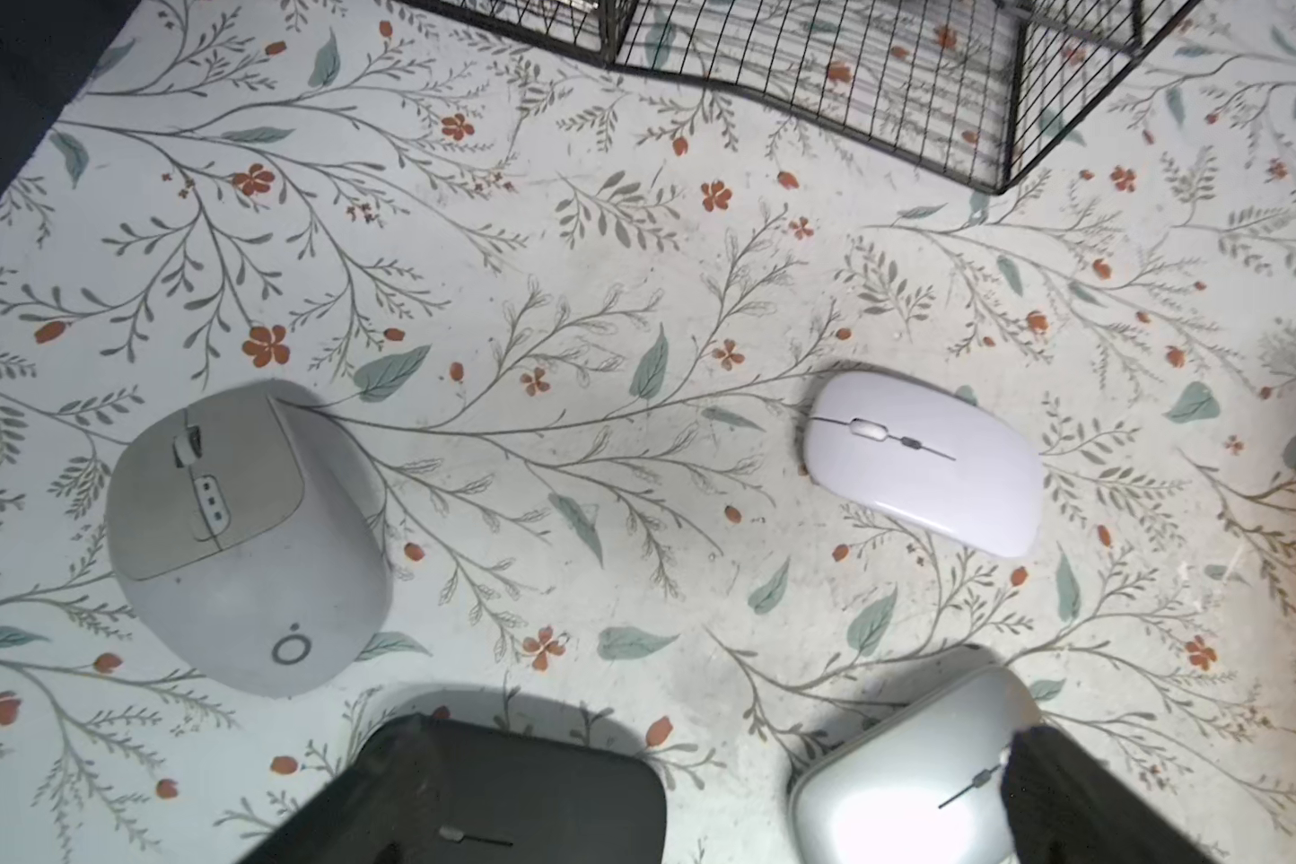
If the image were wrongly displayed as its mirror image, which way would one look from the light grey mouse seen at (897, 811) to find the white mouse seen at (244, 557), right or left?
right

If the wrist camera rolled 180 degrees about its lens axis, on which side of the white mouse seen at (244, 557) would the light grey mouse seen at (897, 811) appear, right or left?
left

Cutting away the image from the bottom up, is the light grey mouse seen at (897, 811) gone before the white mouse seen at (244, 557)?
yes

